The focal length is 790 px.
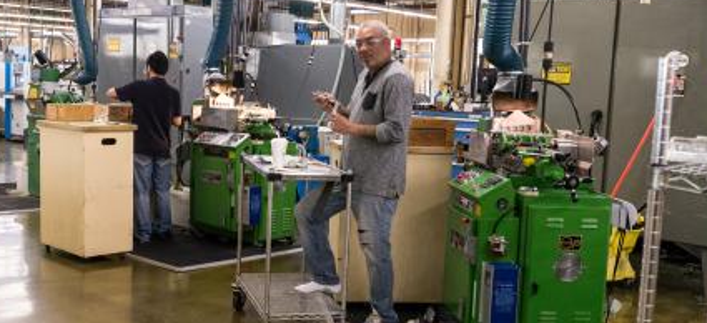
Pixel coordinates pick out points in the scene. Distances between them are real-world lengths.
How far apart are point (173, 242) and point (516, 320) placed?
3.25 m

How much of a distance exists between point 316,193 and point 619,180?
9.03ft

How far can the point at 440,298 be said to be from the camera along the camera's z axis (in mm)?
4512

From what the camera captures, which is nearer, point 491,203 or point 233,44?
point 491,203

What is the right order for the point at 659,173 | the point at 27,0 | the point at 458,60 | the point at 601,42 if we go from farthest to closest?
the point at 27,0 > the point at 458,60 > the point at 601,42 > the point at 659,173

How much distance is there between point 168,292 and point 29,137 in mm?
3897

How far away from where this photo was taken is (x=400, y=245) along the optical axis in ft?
14.4

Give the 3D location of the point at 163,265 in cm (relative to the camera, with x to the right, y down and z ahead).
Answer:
(-128, 70, 525)

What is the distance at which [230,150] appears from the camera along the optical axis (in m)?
5.75

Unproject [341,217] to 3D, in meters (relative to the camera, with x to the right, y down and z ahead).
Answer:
(-0.07, 0.32, 4.55)

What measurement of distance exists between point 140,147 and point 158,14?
3315mm

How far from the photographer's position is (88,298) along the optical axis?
4449mm

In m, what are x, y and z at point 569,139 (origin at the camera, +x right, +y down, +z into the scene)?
(0.99, -0.10, 3.68)

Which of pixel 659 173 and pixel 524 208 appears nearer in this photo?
pixel 659 173

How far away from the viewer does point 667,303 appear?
5.17m

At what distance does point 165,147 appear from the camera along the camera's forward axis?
19.3ft

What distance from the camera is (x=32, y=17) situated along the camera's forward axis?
2218 cm

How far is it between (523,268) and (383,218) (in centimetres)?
67

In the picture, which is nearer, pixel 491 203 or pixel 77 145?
pixel 491 203

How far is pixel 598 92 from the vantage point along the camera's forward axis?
5990 millimetres

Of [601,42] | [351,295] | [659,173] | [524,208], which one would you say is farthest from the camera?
[601,42]

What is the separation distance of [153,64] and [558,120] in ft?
10.3

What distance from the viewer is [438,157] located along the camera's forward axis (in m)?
4.27
